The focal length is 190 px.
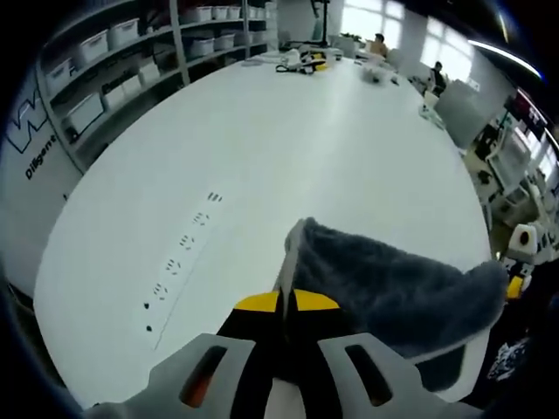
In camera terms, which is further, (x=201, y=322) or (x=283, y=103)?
(x=283, y=103)

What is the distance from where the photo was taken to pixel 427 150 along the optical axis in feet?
1.24

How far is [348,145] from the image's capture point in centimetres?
36.3

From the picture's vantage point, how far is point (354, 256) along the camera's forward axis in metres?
0.20

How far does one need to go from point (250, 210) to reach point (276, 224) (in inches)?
1.80

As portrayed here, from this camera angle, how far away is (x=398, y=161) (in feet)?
1.13

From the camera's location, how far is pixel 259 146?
358mm

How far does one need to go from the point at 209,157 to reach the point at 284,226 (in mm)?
215

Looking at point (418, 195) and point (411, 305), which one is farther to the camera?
point (418, 195)

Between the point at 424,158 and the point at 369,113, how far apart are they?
21.5 cm

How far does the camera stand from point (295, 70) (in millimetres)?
705

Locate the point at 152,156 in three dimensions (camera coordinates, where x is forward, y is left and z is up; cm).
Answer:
(36.2, 32.0, 12.8)

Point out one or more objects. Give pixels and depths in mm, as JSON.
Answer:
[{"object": "worktop", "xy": [262, 140], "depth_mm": 371}, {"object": "towel", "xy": [394, 289], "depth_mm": 172}]

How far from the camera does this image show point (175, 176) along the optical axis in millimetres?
317

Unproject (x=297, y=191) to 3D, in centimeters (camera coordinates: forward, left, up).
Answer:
(29.1, -2.3, 2.7)

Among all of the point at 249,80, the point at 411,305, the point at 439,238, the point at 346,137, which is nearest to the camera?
the point at 411,305

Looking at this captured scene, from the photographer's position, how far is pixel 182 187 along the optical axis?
30.1 centimetres

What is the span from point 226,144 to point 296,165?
6.32 inches
